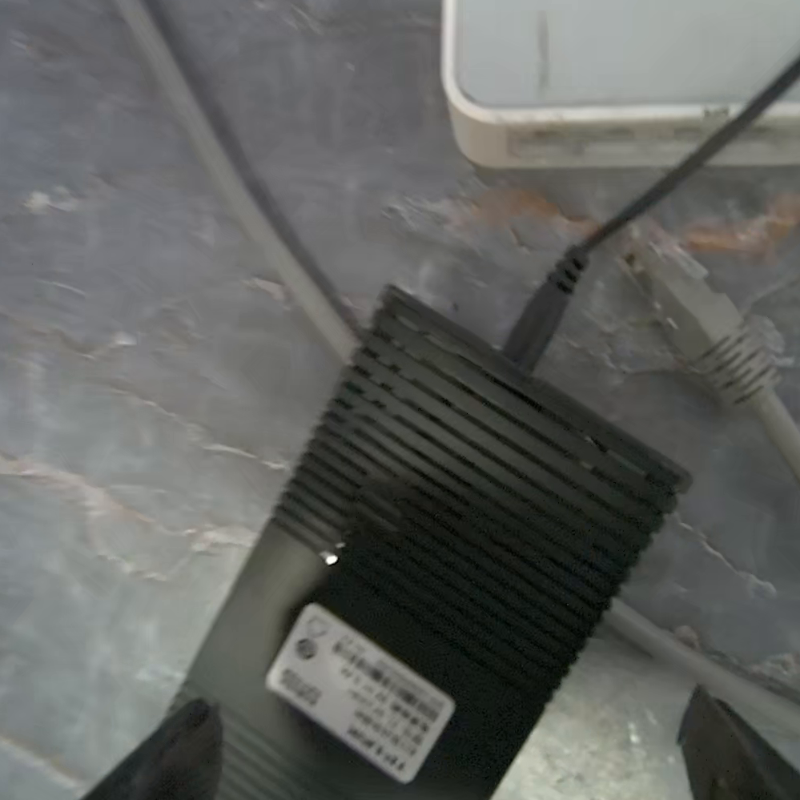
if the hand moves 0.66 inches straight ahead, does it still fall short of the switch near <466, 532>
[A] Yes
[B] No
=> A
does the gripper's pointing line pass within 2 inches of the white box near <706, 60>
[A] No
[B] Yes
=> A
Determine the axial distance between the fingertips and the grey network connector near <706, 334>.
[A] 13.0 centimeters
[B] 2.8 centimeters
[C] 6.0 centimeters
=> C
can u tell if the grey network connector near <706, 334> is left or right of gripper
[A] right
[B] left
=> A
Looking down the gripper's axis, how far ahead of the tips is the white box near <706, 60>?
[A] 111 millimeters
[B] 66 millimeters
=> B
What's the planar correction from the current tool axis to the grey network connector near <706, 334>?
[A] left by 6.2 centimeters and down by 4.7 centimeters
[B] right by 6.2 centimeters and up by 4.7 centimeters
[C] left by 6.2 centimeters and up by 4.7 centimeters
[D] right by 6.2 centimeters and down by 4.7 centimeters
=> B
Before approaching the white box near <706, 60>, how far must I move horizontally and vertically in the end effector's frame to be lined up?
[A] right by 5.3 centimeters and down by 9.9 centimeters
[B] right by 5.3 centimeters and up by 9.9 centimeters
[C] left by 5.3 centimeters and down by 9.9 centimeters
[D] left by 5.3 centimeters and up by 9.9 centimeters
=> B
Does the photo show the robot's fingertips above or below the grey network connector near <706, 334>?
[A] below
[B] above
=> A
